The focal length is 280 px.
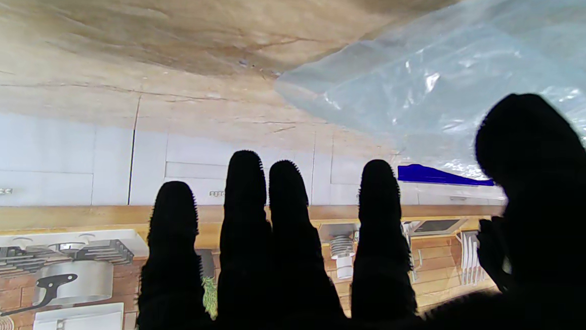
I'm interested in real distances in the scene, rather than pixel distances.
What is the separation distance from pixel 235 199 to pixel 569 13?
0.14 metres

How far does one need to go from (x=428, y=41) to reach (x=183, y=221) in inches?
4.97

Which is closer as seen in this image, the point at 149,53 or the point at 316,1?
the point at 316,1

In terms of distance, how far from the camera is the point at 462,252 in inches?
32.89

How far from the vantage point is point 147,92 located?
0.23 m

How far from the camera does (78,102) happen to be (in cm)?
29.1

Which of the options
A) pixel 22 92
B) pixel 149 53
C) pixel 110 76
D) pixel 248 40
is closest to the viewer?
pixel 248 40

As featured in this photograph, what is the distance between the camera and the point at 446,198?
0.85m

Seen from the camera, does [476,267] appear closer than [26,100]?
No

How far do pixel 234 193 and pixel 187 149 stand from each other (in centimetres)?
43.2

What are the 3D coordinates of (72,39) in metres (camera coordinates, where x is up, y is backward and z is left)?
(0.067, -0.147, 0.117)

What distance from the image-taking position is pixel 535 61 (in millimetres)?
126

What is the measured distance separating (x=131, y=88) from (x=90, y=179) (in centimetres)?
30.2

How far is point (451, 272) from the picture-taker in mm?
823

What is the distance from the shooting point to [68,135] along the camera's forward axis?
42.5 centimetres

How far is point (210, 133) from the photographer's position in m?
0.42

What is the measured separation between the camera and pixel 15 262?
394mm

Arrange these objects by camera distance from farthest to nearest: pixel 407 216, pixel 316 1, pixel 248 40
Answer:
pixel 407 216
pixel 248 40
pixel 316 1

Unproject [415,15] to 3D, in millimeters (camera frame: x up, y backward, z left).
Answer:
(56, -102, -46)

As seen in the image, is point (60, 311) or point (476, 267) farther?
point (476, 267)

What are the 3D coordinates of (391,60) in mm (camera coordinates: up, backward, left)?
(53, -137, -50)

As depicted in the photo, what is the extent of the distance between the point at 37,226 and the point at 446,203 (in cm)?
96.1

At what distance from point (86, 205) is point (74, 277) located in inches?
4.29
